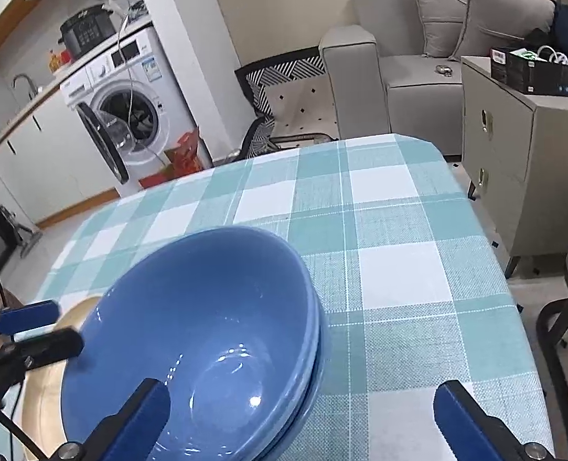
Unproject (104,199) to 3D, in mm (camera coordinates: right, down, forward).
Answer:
(-1181, -253, 1896)

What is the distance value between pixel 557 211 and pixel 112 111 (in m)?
1.746

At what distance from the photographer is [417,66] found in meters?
1.129

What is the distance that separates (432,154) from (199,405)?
41.1 cm

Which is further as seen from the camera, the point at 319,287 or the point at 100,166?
the point at 100,166

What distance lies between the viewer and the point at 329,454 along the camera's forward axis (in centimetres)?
17.0

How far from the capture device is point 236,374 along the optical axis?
20.8 centimetres

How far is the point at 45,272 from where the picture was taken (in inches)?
61.66

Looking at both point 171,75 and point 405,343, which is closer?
point 405,343

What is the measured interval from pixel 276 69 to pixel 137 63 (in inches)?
31.38

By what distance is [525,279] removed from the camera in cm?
67.6

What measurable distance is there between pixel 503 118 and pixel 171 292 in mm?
705

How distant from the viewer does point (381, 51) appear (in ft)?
4.627

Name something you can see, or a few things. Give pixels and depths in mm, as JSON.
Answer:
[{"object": "plate", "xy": [41, 403], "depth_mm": 248}]

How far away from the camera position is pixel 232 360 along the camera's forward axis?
0.217 meters

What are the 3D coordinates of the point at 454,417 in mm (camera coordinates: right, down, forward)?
(55, 57, 79)

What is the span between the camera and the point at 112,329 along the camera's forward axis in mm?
199

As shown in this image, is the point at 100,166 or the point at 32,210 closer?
the point at 100,166
